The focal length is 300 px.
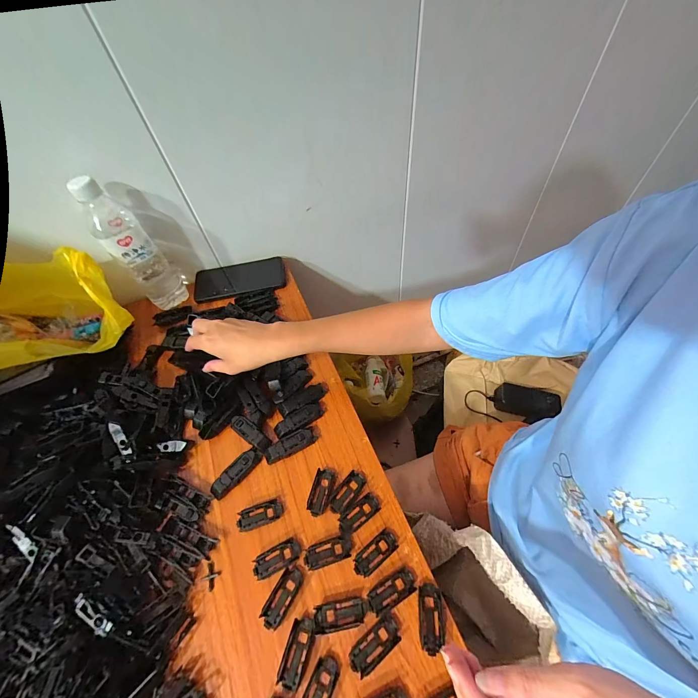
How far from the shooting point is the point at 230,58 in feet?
1.04

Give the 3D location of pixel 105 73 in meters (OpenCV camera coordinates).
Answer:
(-0.303, -0.342, 0.377)

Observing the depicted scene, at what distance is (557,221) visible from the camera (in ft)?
2.88

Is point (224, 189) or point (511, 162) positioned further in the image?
point (511, 162)

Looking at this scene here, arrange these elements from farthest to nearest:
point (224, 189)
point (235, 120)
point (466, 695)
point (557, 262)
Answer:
point (224, 189)
point (235, 120)
point (557, 262)
point (466, 695)

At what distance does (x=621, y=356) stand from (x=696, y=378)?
40mm

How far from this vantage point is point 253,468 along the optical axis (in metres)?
0.38

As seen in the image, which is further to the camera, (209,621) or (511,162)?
(511,162)

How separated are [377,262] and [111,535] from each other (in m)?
0.69

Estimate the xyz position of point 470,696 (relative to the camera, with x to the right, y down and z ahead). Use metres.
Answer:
(0.073, 0.210, 0.183)

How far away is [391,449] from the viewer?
3.249ft

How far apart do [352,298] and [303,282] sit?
14.4cm

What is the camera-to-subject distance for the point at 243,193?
22.15 inches

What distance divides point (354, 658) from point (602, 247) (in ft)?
1.31

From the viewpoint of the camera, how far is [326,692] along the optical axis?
10.45 inches

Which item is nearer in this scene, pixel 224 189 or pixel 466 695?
pixel 466 695

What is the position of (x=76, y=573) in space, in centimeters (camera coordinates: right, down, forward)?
(-27.1, 22.4, 30.2)

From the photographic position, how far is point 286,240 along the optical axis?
67.3 centimetres

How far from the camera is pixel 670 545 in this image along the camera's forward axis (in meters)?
0.21

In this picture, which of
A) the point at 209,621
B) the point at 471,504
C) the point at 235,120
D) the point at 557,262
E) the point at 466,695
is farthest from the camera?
the point at 471,504

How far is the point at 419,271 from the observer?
82.5 cm

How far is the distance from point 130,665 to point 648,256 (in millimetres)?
522

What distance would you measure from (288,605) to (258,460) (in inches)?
5.92
